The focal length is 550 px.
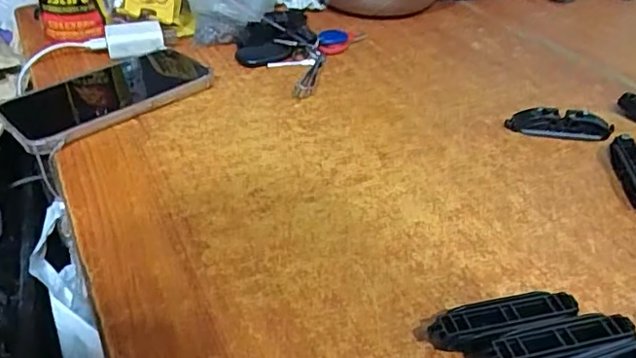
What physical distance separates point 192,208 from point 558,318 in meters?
0.229

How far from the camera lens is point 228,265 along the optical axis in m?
0.324

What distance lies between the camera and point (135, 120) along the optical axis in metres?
0.448

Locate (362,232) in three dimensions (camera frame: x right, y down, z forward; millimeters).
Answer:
(28, 34, 349)

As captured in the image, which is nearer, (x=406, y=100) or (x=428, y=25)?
(x=406, y=100)

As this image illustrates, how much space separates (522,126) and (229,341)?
29.4 cm

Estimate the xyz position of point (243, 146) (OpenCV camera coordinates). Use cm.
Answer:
(-5.8, -2.5, 42.4)

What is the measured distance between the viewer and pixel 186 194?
0.376 metres

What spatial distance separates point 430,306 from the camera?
0.304m

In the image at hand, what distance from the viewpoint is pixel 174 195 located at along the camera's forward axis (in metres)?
0.375

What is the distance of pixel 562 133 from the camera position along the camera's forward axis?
43.8 centimetres

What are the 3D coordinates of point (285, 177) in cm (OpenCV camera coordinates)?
(-2.3, -0.1, 39.4)

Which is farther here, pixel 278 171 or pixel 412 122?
pixel 412 122

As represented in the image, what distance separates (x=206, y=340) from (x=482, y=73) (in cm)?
37.4

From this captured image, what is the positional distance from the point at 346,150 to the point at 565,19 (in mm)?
377

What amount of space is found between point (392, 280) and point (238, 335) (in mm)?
93

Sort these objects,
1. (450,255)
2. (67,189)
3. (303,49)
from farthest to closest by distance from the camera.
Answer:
(303,49)
(67,189)
(450,255)

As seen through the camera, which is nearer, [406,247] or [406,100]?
[406,247]

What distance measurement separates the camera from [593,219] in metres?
0.364

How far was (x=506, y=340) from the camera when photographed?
0.875 feet

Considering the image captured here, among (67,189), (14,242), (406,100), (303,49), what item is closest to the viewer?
(67,189)

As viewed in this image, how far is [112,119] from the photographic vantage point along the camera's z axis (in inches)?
17.13

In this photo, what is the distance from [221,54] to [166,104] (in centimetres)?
11.0
